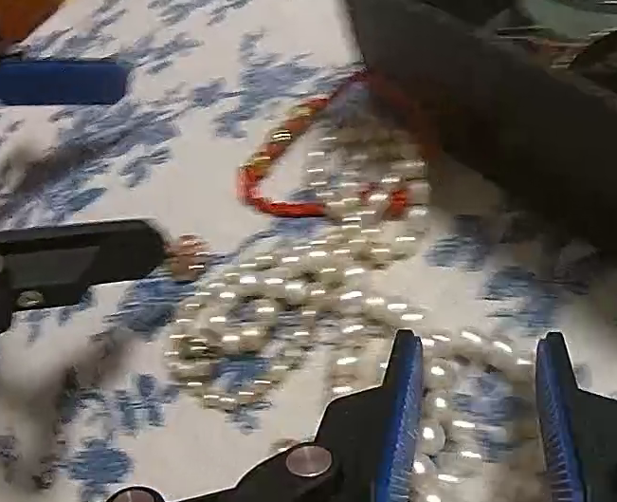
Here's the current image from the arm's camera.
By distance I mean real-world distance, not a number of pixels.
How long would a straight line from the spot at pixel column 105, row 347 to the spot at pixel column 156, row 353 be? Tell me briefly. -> ~22mm
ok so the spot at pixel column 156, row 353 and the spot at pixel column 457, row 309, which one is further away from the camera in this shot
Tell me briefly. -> I think the spot at pixel column 156, row 353.
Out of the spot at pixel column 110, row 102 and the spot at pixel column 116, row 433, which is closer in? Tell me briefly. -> Closer: the spot at pixel column 116, row 433
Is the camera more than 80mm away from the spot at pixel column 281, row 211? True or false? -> true
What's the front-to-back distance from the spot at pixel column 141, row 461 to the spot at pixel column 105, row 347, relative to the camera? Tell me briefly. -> The spot at pixel column 105, row 347 is farther by 25mm.
